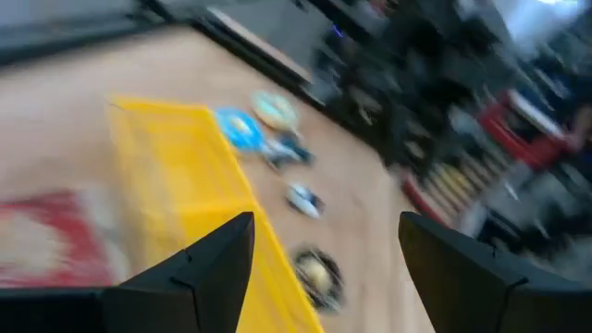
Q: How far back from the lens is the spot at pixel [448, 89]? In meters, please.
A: approx. 0.333 m
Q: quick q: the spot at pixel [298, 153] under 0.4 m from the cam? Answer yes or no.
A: no
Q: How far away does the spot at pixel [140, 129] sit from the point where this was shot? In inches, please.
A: approx. 13.2 in
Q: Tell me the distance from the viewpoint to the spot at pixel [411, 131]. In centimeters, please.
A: approx. 33.9 cm
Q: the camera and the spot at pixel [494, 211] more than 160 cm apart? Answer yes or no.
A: no
